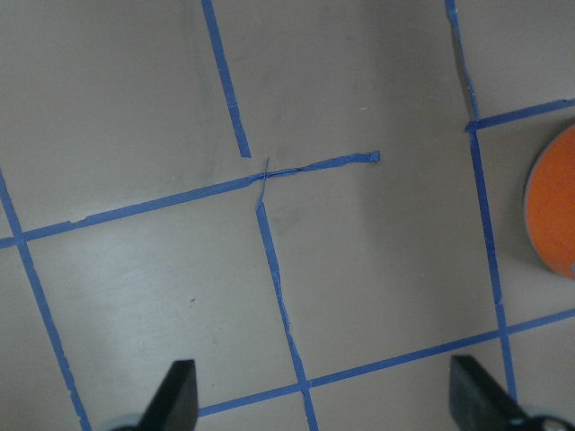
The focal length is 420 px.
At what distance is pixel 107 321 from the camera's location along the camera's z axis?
44.4 centimetres

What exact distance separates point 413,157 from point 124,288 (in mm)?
335

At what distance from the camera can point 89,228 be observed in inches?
16.83

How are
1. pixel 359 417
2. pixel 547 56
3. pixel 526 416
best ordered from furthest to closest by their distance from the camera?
pixel 359 417 > pixel 547 56 > pixel 526 416

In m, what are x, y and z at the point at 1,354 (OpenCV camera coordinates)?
(-0.306, 0.146, 0.441)

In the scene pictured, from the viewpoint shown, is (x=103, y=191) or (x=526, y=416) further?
(x=103, y=191)

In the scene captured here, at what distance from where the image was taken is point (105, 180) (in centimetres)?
42.1

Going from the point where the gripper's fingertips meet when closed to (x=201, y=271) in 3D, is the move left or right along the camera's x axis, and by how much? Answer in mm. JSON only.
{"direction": "left", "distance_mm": 104}

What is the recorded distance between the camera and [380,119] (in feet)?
1.42

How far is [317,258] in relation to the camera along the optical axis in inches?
17.73

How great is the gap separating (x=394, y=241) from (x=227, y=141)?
207mm

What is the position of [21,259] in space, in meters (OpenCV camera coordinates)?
(-0.275, 0.044, 0.427)

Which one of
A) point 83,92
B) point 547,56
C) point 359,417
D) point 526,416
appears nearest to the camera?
point 526,416

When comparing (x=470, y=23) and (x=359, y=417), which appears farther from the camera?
(x=359, y=417)

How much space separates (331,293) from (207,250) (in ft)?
0.47

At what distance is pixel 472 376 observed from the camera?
12.9 centimetres

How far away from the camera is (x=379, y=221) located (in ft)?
1.47

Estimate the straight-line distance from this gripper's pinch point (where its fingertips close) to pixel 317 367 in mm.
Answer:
331

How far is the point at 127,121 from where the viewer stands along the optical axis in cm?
41.4

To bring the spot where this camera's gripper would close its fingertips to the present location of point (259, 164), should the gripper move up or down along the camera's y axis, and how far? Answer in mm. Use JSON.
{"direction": "up", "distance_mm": 112}

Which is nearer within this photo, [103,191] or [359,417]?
[103,191]

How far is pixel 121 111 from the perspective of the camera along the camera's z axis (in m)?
0.41

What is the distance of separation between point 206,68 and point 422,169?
0.805 feet

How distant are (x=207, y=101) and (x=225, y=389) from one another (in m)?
0.31

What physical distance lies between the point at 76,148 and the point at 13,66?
95 millimetres

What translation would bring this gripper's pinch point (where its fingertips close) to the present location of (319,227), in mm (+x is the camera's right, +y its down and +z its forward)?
(21, -46, 285)

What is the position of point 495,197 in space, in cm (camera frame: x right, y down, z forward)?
(22.5, -2.2, 45.4)
